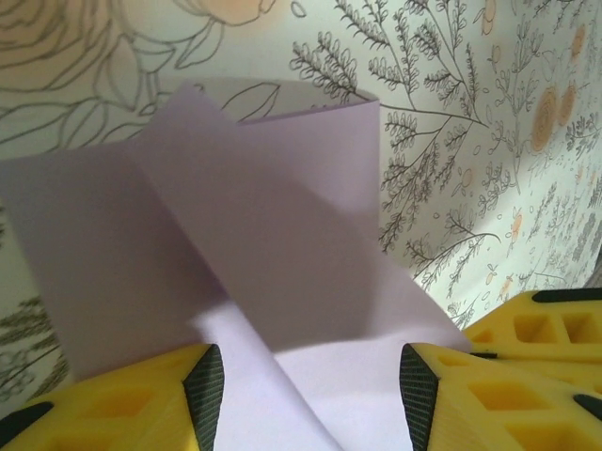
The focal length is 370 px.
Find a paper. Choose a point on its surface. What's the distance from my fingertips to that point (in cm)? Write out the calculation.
Where the fingertips would meet: pixel (311, 360), depth ~ 9.4 cm
Paper: pixel (124, 225), depth ~ 7.3 cm
Ahead = object depth - fingertip depth = 7.3 - 9.4 = -2.1 cm
Right of the fingertips ~ -3.8 cm
Down from the fingertips ~ -3.5 cm
Straight-line distance = sqrt(ahead**2 + right**2 + down**2) = sqrt((-2.1)**2 + (-3.8)**2 + (-3.5)**2) = 5.6 cm
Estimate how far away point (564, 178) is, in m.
0.291
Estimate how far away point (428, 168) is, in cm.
14.6
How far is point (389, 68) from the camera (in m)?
0.115
